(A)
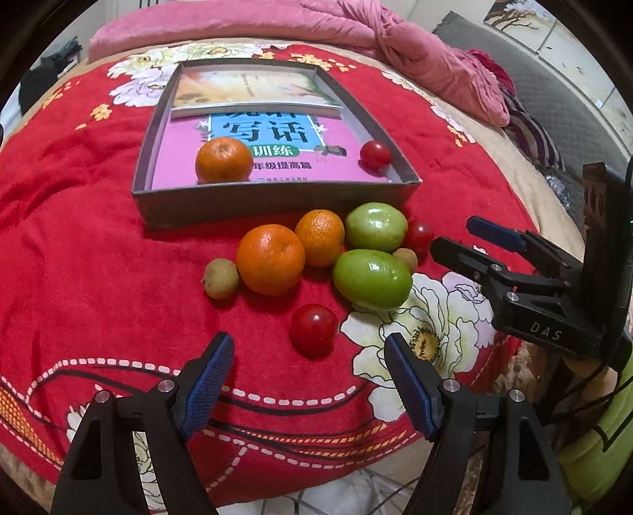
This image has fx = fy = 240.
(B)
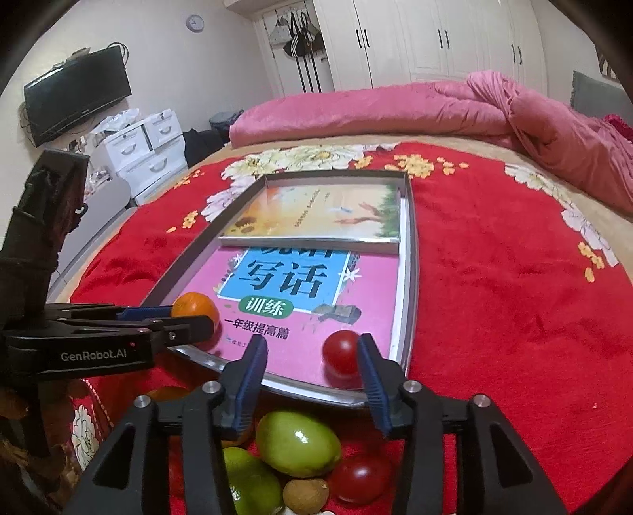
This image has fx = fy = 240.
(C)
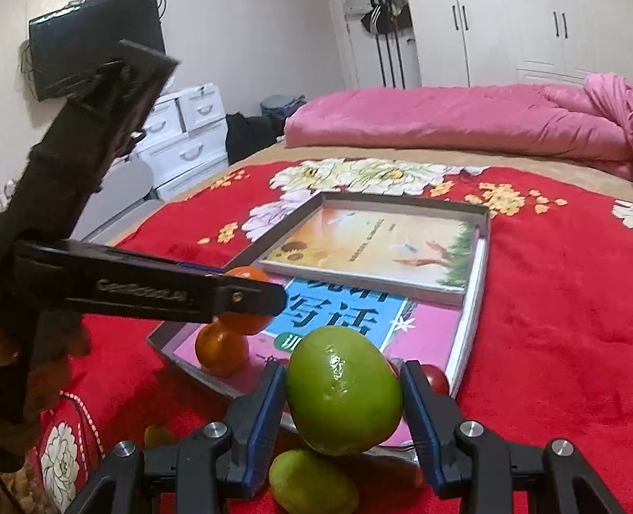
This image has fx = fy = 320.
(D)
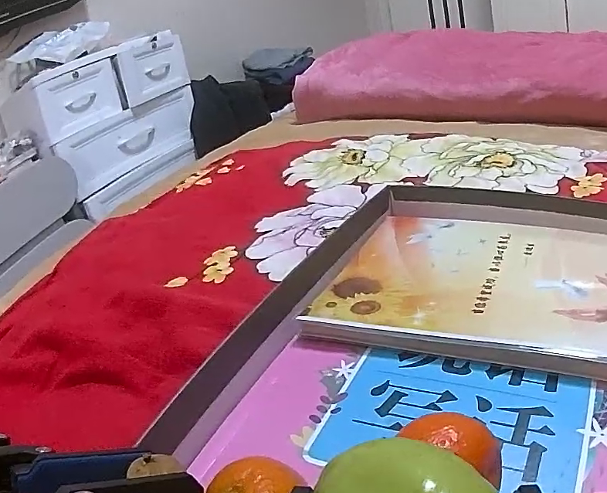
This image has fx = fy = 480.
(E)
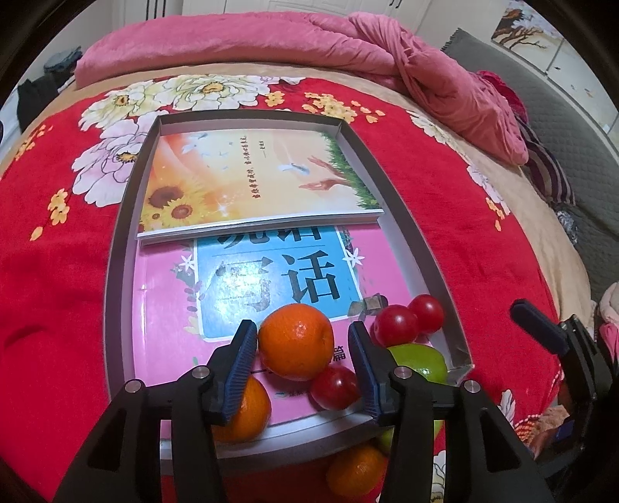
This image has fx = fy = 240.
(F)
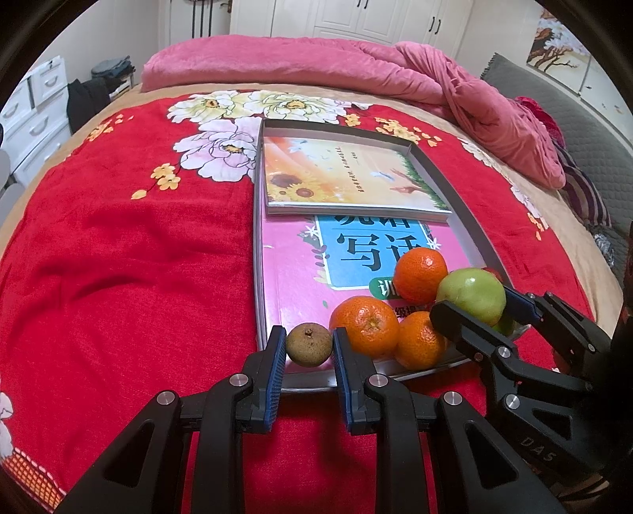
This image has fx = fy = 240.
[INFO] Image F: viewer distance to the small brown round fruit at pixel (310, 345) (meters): 0.108
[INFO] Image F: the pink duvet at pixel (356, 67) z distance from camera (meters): 0.494
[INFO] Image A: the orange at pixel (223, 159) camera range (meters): 0.141
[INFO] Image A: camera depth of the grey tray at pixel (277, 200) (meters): 0.160
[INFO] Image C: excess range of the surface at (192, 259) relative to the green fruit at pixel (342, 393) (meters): 0.293
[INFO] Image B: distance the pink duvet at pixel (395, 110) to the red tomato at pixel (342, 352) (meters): 0.675
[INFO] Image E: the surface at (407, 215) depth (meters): 0.195
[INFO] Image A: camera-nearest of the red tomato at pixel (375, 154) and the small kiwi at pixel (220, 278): small kiwi
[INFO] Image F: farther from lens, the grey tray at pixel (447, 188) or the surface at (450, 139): surface at (450, 139)
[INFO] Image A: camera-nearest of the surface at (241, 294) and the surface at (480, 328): surface at (241, 294)
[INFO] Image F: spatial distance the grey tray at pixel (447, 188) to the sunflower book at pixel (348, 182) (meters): 0.134
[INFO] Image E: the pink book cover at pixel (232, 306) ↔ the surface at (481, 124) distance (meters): 0.735
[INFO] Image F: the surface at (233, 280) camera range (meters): 0.167
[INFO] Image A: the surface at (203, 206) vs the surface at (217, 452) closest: surface at (217, 452)
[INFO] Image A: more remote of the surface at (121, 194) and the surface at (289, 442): surface at (121, 194)
